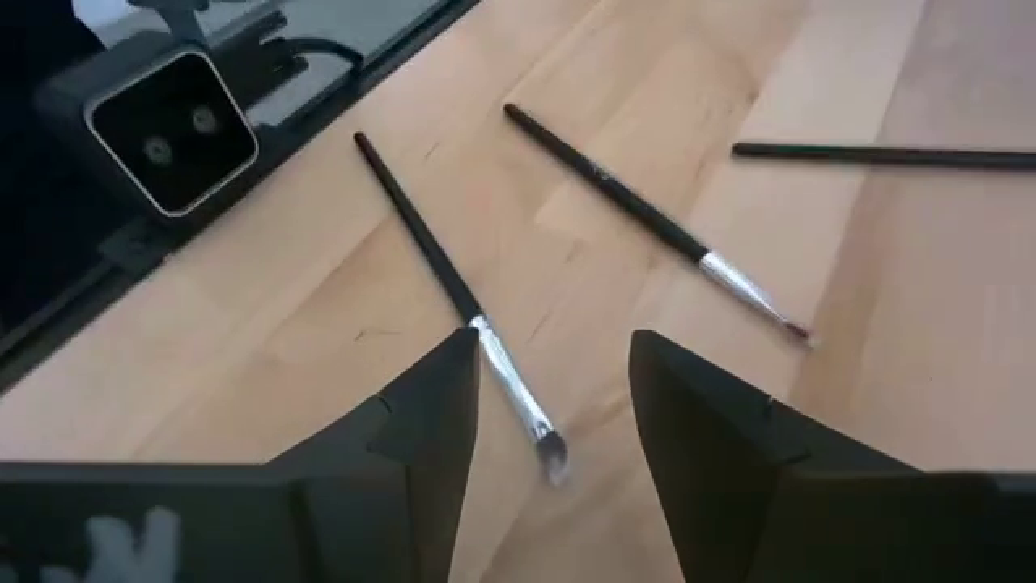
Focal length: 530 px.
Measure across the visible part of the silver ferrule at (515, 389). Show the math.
True size ≈ 4.0 cm
Edges: (473, 320), (544, 436)
Apparent size = sqrt((544 - 473)^2 + (436 - 320)^2) = 136 px
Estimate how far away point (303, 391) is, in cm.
14.9
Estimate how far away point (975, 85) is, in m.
0.206
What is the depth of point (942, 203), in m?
0.172
